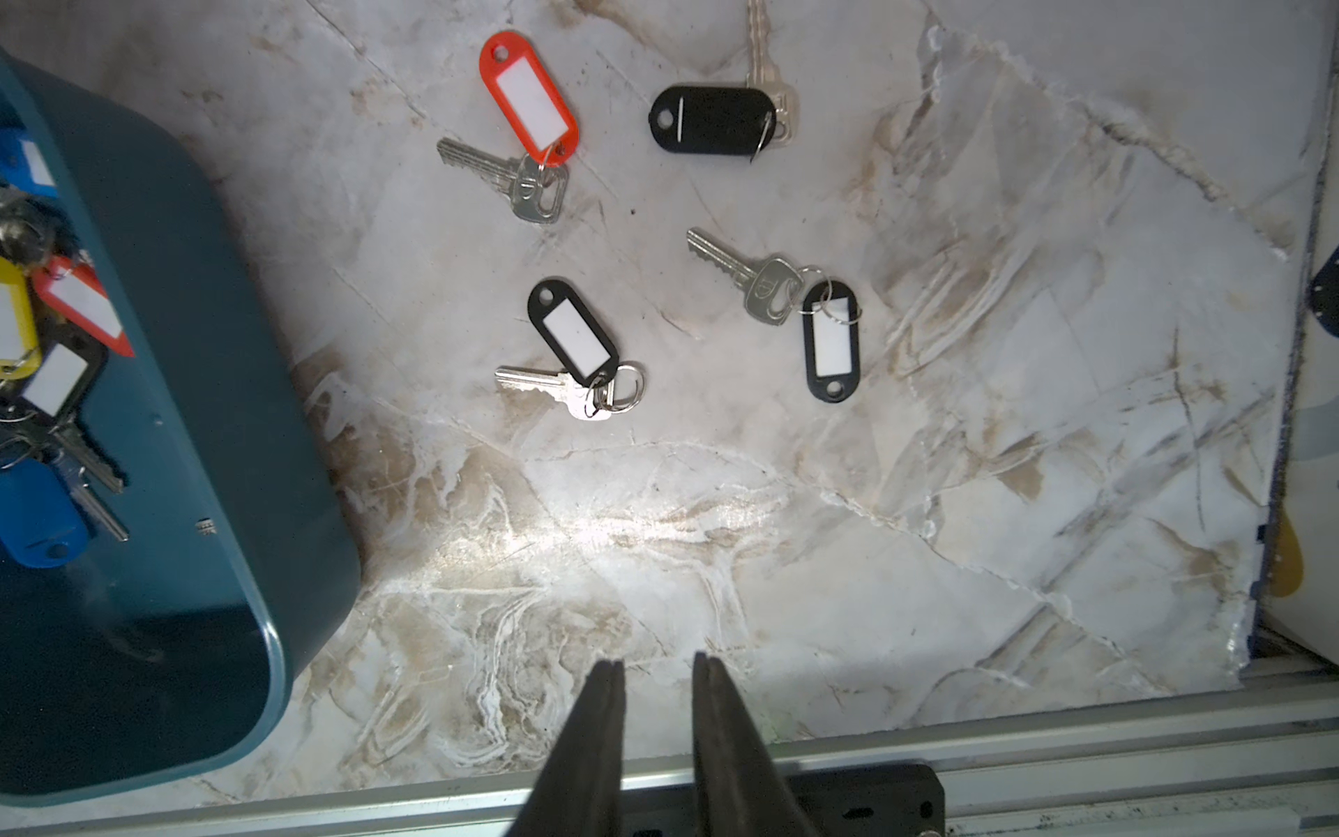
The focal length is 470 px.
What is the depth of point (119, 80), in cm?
18.6
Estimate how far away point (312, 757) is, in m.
0.26
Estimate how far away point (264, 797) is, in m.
0.26
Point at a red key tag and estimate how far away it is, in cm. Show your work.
Pixel: (513, 74)
Edges: (504, 113), (553, 83)
Size in the image = sqrt((553 - 504)^2 + (113 - 83)^2) = 57 px
Real size ≈ 2.2 cm
Depth = focal length * real size / size in the image = 470 * 2.2 / 57 = 18.1 cm
